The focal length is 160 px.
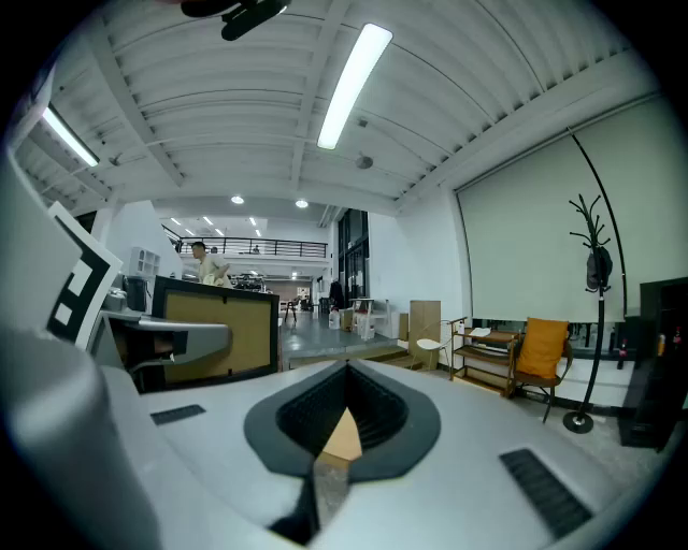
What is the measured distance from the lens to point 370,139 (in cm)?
161.1

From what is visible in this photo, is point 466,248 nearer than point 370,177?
Yes

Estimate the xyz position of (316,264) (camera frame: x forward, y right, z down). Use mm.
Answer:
(5636, -1070, -490)

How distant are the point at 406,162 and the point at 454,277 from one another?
1763mm

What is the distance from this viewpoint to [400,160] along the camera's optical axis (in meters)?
1.955

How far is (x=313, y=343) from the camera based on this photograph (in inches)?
107.48

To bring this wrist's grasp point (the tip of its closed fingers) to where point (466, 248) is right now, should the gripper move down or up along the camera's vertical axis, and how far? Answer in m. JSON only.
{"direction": "up", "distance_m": 0.471}

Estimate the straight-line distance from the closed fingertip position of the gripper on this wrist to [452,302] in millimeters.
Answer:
2348

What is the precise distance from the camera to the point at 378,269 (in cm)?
376.4

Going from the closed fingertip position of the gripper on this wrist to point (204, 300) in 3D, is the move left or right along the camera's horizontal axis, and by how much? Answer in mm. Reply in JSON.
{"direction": "left", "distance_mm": 137}

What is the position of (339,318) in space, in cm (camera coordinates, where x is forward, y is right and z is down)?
(398.0, -19.6, 99.5)

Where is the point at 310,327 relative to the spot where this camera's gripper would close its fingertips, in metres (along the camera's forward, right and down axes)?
(4.092, -0.981, 1.246)

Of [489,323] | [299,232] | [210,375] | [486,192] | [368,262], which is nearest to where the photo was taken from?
[210,375]

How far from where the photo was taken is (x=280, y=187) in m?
2.233

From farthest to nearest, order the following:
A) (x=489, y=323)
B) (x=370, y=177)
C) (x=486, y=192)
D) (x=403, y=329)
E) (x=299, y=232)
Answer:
(x=299, y=232) → (x=403, y=329) → (x=370, y=177) → (x=489, y=323) → (x=486, y=192)

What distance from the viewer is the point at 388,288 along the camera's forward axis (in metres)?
3.370

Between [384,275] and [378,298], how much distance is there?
553mm

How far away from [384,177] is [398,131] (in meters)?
0.894

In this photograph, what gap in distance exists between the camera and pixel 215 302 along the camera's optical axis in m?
0.144

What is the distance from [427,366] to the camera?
6.956ft

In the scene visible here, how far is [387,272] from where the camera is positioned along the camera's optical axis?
3.435m

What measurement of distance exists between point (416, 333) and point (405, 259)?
1327 mm

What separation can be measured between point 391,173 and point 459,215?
1204mm

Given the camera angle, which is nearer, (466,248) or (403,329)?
(466,248)

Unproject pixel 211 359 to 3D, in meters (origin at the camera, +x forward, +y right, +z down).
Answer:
(0.129, -0.140, 0.083)

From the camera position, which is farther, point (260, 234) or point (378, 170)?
point (260, 234)

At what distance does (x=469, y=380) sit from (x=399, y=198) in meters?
3.147
